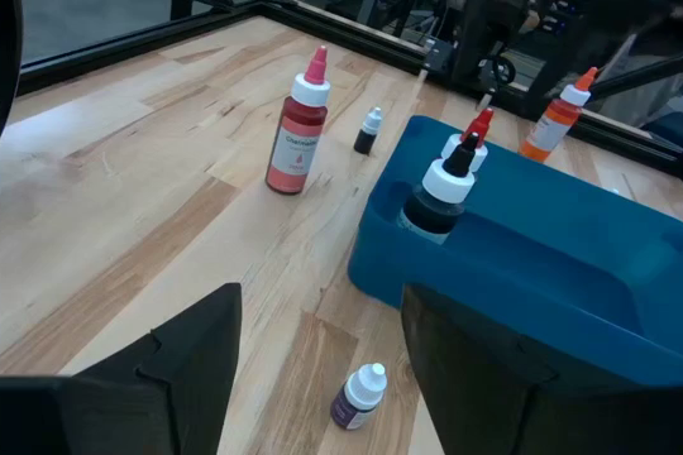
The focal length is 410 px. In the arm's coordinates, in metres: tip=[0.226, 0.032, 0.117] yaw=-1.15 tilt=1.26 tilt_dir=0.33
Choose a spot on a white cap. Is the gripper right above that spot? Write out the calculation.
White cap: at (358, 394)
Where the gripper would land: below the picture
Error right in the picture ≈ 0.049 m
Error up in the picture ≈ 0.032 m
Picture right, in the arm's axes = (cos(yaw), sin(yaw)) = (cos(-1.15), sin(-1.15)) = (0.408, -0.913)
Picture up, in the arm's axes = (-sin(yaw), cos(yaw)) = (0.913, 0.408)
Move = error right · picture right + error up · picture up = 0.049 · (0.408, -0.913) + 0.032 · (0.913, 0.408) = (0.049, -0.032) m
Goal = tip + move = (0.226, 0.032) + (0.049, -0.032) = (0.275, 0.000) m
Distance to move = √(0.049² + (-0.032)²) = 0.059 m
Lined up (within 0.02 m)? 0.059 ≥ 0.02, so no
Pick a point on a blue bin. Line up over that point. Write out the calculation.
Blue bin: at (588, 297)
Where the gripper would land: below the picture
Error right in the picture ≈ 0.286 m
Error up in the picture ≈ 0.164 m
Picture right, in the arm's axes = (cos(yaw), sin(yaw)) = (cos(-1.15), sin(-1.15)) = (0.408, -0.913)
Picture up, in the arm's axes = (-sin(yaw), cos(yaw)) = (0.913, 0.408)
Move = error right · picture right + error up · picture up = 0.286 · (0.408, -0.913) + 0.164 · (0.913, 0.408) = (0.266, -0.194) m
Goal = tip + move = (0.226, 0.032) + (0.266, -0.194) = (0.492, -0.162) m
Distance to move = √(0.266² + (-0.194)²) = 0.329 m
Lined up before moving (within 0.02 m)? 0.329 ≥ 0.02, so no
